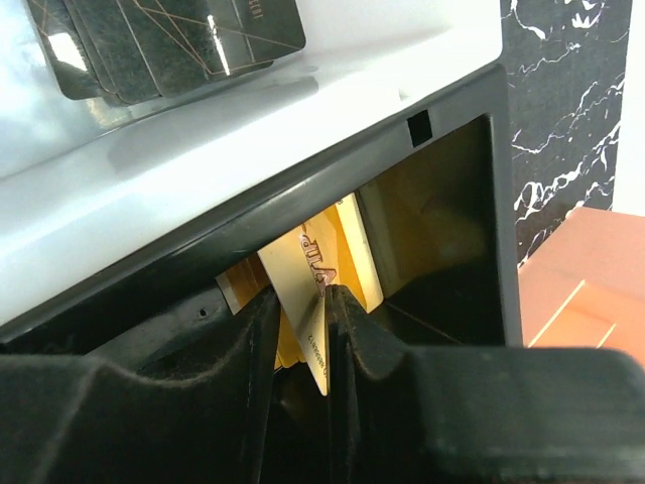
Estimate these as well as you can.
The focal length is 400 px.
whether the spot at (465, 126) is farther from the viewer than the spot at (609, 146)
[a] No
[b] Yes
a
I want the depth gap: how far behind the spot at (495, 37) is the spot at (515, 111)?
[a] 30.3 centimeters
[b] 14.4 centimeters
b
I'm checking: the spot at (295, 399) further than 8 centimeters from the camera?
[a] Yes
[b] No
a
What's the camera depth reading for the spot at (545, 72)?
[a] 40.4 centimeters
[b] 9.3 centimeters
[c] 15.2 centimeters
[d] 24.8 centimeters
d
Camera distance of the spot at (154, 335)?
[a] 6.9 centimeters
[b] 3.3 centimeters
[c] 14.5 centimeters
[d] 1.6 centimeters
c
Report the point-to-point distance between the spot at (465, 126) and the spot at (495, 37).
[a] 2.3 centimeters
[b] 3.4 centimeters
a
